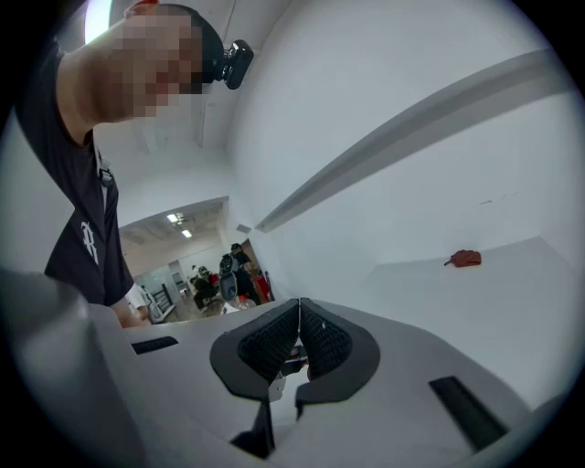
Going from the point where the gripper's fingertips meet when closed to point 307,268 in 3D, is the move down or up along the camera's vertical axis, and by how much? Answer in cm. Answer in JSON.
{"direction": "down", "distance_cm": 32.6}

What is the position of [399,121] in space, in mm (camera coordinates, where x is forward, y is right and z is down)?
(395, 431, -453)

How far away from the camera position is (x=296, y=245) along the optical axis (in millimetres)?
1376

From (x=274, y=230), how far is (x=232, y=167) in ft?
3.602

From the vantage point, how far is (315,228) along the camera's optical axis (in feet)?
3.618

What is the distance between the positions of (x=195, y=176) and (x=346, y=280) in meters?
2.093

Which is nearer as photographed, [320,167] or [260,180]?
[320,167]

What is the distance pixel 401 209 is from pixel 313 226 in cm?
65.9

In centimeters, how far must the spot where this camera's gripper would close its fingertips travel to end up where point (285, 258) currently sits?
156.9

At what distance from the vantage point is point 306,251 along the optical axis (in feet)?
4.226

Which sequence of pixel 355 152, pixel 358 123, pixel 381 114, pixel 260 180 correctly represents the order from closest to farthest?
pixel 381 114 → pixel 358 123 → pixel 355 152 → pixel 260 180

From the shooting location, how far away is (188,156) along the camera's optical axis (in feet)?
4.860

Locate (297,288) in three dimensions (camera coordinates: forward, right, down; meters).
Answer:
(1.685, 0.028, 0.734)

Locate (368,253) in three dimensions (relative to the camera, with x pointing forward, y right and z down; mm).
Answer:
(809, 465, 144)

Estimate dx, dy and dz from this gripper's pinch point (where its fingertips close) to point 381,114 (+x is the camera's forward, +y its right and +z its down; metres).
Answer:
(0.286, 0.346, -0.511)

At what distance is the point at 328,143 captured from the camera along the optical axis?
2.041 ft

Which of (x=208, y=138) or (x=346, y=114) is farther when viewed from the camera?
(x=208, y=138)

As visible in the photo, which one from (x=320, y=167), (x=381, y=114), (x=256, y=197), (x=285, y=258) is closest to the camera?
(x=381, y=114)

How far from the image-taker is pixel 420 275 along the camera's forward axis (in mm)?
493

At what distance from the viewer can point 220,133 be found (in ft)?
4.994

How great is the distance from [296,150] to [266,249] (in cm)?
128.4

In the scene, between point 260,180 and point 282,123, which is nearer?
point 282,123

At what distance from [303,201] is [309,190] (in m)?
0.134

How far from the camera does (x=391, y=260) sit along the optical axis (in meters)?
0.704

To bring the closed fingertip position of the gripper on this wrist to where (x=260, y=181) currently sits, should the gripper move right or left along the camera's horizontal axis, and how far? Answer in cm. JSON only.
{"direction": "left", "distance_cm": 31.9}

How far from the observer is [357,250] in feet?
2.847

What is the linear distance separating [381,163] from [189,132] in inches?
89.22
